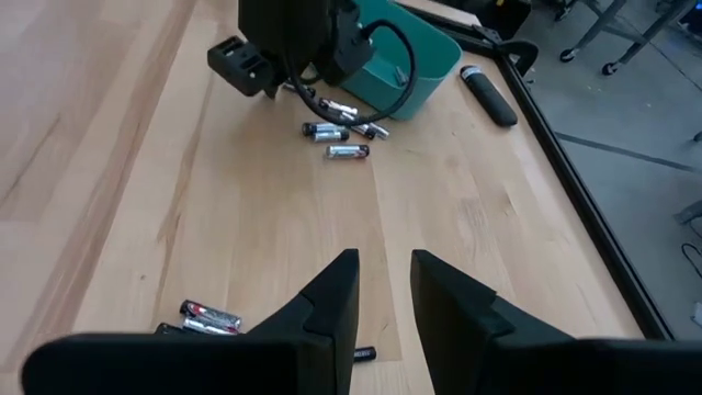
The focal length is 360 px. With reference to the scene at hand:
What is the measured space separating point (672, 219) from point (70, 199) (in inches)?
115.64

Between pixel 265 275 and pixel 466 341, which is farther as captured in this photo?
pixel 265 275

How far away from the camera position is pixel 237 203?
325mm

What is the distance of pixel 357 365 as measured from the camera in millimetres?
274

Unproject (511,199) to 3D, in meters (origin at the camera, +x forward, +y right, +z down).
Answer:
(0.459, 0.206, 0.000)

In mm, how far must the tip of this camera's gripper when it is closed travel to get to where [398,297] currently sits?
225

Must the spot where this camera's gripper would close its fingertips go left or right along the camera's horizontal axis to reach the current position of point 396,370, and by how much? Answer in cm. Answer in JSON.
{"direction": "right", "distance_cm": 2.4}

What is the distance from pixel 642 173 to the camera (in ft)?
7.954

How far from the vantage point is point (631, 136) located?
272.4cm

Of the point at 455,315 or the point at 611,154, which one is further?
the point at 611,154

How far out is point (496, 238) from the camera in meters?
0.406

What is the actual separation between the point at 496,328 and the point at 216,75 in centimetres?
43.6

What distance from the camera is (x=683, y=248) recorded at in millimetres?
2041

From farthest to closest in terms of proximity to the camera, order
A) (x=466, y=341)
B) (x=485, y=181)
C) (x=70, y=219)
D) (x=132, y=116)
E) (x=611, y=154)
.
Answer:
(x=611, y=154), (x=485, y=181), (x=132, y=116), (x=70, y=219), (x=466, y=341)

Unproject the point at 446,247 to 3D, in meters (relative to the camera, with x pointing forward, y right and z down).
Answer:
(0.374, 0.099, 0.051)

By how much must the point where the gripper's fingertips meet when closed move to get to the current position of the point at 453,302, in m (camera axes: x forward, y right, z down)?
(-0.037, 0.010, 0.002)

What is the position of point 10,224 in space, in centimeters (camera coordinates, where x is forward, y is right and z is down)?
(25.5, -24.8, 1.8)

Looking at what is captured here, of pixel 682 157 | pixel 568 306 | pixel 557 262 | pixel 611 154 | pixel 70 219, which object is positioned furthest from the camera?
pixel 682 157

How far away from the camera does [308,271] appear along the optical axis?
30.8 cm

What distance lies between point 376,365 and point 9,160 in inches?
13.19

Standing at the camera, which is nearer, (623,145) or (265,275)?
(265,275)

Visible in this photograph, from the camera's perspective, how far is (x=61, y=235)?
26.1cm

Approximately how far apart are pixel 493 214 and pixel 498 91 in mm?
258

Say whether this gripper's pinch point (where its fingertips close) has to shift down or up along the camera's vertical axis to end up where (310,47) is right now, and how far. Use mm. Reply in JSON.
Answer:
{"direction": "up", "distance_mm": 134}

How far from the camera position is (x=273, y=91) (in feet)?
1.337

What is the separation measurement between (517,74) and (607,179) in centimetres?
204.4

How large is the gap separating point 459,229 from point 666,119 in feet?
12.956
